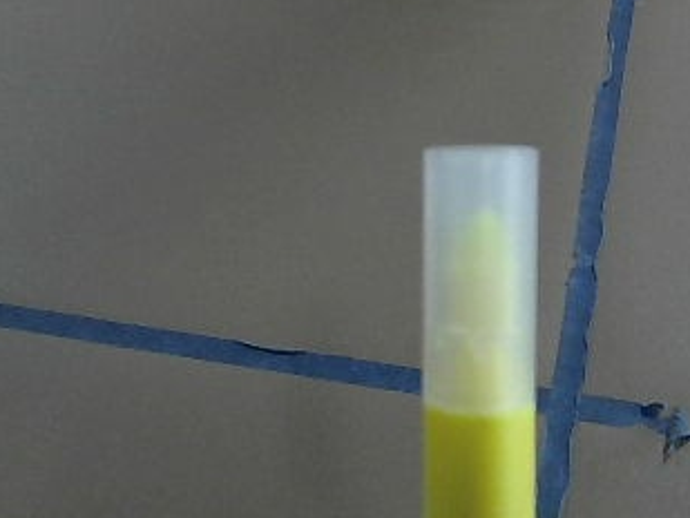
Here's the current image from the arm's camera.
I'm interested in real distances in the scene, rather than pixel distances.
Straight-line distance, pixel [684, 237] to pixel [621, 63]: four inches.
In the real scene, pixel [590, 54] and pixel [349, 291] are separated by six inches, point to point.
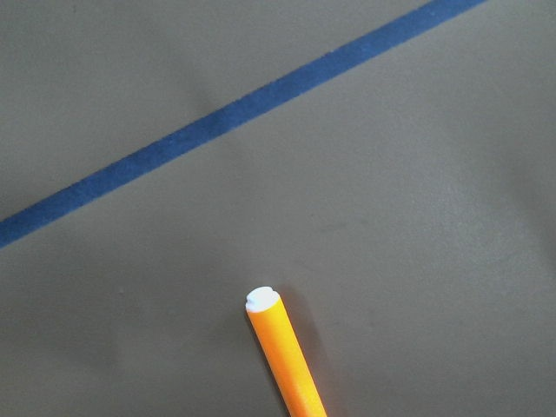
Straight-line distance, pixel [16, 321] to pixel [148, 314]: two inches.
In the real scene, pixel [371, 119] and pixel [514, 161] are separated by three inches, point to point.
